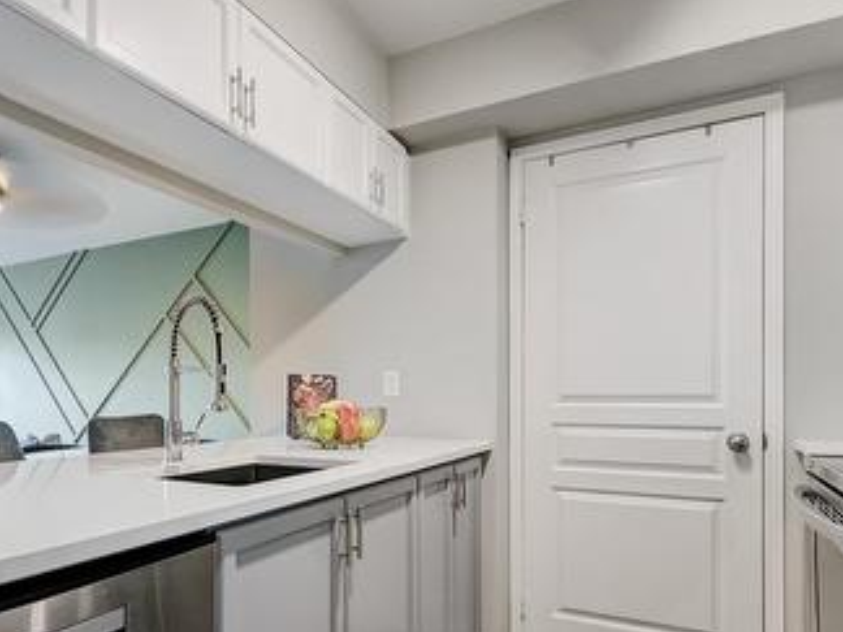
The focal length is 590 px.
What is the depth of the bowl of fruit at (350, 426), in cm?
203.3
